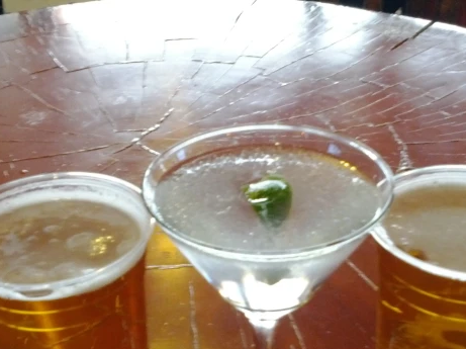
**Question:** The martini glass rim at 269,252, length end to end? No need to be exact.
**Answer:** 106 mm, roughly.

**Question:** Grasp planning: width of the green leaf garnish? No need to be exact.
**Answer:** Something like 19 mm.

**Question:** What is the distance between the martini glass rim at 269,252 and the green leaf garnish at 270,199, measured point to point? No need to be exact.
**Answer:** About 48 mm apart.

